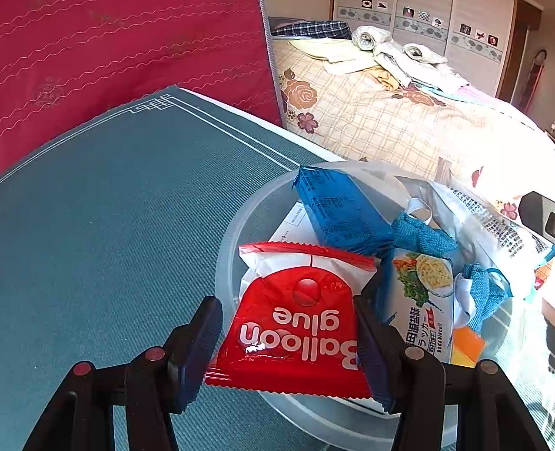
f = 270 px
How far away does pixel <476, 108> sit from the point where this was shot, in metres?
0.764 m.
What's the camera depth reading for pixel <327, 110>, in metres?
0.887 m.
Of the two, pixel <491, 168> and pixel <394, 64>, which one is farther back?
Pixel <394, 64>.
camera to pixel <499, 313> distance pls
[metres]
0.150 m.
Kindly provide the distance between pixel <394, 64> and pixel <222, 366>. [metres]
1.149 m.
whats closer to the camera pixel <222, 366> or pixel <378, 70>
Pixel <222, 366>.
